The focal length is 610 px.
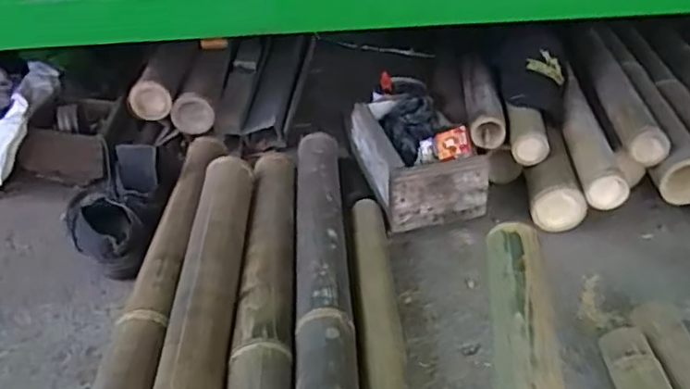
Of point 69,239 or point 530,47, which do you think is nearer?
point 69,239

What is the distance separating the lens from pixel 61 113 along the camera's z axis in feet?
4.077

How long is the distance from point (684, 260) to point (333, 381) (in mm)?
657

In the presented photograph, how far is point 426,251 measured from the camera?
40.83 inches

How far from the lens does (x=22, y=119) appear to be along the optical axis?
1.114 meters

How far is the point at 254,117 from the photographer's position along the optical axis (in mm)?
1376

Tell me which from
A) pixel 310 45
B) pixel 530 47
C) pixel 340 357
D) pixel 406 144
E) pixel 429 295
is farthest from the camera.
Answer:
pixel 310 45

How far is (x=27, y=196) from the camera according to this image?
121.8 cm

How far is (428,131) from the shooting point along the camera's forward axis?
1148mm

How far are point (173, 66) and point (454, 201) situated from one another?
743mm

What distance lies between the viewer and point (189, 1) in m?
1.106

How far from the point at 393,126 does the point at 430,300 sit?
0.366 meters

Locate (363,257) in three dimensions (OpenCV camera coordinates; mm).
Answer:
(29, 97, 950)

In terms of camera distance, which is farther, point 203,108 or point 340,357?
point 203,108

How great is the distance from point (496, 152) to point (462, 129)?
0.493 ft

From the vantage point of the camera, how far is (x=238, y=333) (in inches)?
30.49

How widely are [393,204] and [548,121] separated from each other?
0.370 meters

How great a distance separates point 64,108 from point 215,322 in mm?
706

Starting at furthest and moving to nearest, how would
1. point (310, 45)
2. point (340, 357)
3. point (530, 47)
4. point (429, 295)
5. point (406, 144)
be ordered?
point (310, 45), point (530, 47), point (406, 144), point (429, 295), point (340, 357)

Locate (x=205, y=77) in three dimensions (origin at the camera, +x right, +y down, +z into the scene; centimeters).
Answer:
(-33.4, -28.1, 147.7)

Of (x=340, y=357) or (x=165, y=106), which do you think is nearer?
(x=340, y=357)

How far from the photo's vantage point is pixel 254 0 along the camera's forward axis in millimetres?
1136

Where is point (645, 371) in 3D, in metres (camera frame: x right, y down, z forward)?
(0.358, 0.211, 0.733)
